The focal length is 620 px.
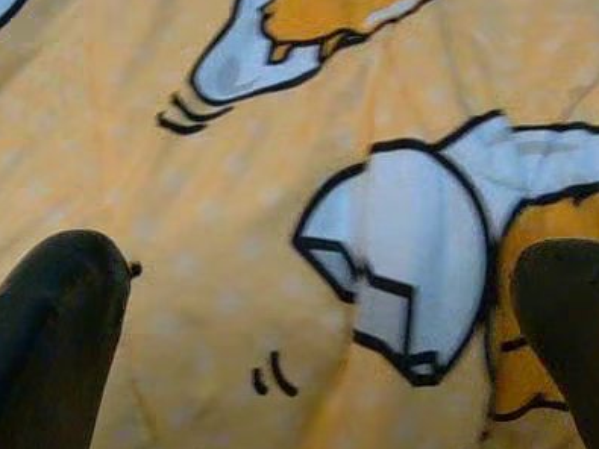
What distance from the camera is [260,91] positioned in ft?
1.084

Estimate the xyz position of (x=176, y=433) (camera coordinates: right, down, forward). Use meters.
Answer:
(-0.055, 0.093, 0.276)

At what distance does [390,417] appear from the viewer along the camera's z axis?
291mm

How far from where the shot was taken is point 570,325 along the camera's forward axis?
90mm

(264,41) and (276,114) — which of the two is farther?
(264,41)

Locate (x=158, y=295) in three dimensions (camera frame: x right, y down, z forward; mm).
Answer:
(-62, 31, 269)

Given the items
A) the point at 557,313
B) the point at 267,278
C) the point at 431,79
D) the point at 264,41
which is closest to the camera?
the point at 557,313

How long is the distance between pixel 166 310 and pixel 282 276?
0.177 ft

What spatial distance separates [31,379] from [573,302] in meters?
0.071

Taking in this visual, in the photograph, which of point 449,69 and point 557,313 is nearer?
point 557,313

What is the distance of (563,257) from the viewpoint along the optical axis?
0.093 meters

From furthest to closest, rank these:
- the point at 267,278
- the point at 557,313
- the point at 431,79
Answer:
the point at 431,79 → the point at 267,278 → the point at 557,313

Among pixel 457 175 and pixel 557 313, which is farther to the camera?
pixel 457 175

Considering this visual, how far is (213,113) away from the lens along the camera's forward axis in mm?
314

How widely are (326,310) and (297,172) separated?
6.5cm

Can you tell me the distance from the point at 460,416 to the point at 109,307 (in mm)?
242

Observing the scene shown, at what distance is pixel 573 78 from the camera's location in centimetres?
35.9

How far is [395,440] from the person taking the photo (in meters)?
0.295

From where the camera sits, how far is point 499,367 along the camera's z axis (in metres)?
0.306

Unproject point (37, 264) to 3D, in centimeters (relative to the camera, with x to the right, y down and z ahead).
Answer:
(-3.6, 0.6, 8.3)

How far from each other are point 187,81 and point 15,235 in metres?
0.120

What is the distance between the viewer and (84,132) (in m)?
0.304

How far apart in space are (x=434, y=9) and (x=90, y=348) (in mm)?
340
